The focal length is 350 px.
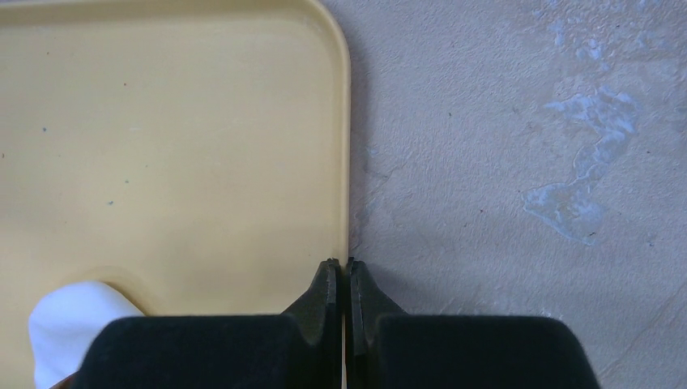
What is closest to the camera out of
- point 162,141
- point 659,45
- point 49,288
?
point 659,45

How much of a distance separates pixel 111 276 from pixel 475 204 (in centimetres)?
17.8

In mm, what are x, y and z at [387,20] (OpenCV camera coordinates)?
(15, -72, 141)

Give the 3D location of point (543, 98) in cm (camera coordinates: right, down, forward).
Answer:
(7.4, -3.9, 13.4)

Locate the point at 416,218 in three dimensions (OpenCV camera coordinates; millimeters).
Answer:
(28, 8, 148)

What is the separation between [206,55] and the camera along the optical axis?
15.3 cm

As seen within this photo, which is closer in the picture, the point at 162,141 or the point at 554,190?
the point at 554,190

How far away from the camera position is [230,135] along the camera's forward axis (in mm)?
155

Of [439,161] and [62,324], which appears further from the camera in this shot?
[62,324]

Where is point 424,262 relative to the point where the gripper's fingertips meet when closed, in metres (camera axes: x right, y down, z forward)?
(0.034, 0.001, 0.001)

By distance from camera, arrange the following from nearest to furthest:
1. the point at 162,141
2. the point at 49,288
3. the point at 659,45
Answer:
the point at 659,45, the point at 162,141, the point at 49,288

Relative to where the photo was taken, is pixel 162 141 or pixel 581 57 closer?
pixel 581 57

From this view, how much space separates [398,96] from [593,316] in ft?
0.388

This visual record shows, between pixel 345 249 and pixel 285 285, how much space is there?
0.034 meters

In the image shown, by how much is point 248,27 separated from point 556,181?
141 millimetres

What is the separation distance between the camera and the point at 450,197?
0.144 meters

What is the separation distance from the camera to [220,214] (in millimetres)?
161

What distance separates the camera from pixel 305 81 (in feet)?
0.485

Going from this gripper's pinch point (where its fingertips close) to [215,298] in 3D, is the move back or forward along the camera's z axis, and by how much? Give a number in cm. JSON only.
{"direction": "forward", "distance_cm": 1.9}

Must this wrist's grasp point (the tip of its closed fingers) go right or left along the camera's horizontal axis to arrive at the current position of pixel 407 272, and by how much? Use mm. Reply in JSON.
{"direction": "right", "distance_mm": 27}

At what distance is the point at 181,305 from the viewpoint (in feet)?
0.560

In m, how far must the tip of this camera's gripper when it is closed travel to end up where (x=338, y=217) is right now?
0.019

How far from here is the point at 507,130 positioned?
13.8 centimetres

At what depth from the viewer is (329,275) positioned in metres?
0.118

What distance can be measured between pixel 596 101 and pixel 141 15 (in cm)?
19.4

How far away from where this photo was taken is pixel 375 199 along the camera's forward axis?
0.150 m
